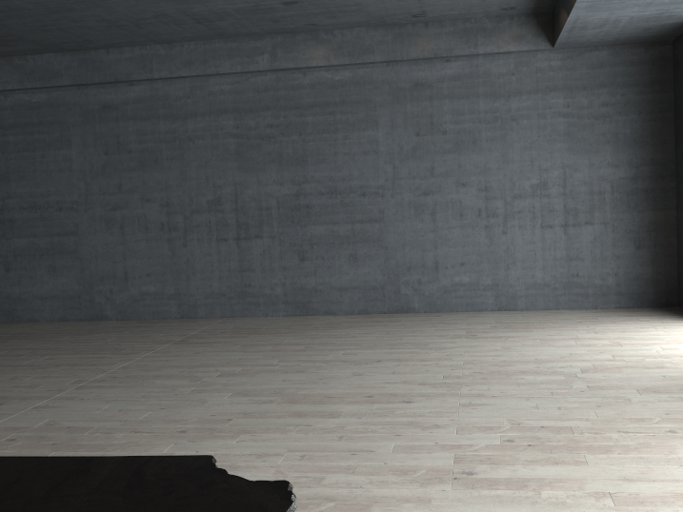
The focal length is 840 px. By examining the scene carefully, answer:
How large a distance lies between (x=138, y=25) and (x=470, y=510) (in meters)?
9.25

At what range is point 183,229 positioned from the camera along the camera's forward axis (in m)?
13.4

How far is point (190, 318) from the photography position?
13505 mm

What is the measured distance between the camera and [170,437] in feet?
20.7

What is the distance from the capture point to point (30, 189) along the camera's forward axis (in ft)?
45.3

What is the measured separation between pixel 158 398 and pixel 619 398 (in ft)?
13.2

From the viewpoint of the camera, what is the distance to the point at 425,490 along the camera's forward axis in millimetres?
4896

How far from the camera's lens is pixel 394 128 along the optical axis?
12792mm

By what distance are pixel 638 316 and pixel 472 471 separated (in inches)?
280

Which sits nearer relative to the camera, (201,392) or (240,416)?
(240,416)

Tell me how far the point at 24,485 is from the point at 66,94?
12235 millimetres

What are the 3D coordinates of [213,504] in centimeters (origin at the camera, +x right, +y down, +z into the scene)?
(-32, 63, 213)

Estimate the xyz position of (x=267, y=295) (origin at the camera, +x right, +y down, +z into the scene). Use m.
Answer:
(-1.17, 0.62, 13.28)

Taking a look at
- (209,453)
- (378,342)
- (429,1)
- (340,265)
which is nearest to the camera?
(209,453)

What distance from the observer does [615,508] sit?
177 inches

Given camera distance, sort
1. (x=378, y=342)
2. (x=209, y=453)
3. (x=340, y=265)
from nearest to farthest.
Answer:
(x=209, y=453) < (x=378, y=342) < (x=340, y=265)

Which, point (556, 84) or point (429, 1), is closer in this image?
point (429, 1)

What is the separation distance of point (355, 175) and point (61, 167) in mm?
4837

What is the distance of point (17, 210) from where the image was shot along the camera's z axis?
13865mm

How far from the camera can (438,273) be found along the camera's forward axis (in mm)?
12827

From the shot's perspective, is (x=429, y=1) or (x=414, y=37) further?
(x=414, y=37)

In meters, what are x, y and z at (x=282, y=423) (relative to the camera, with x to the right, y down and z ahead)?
(-0.46, 1.31, 6.60)

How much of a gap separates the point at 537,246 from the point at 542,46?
9.56 feet
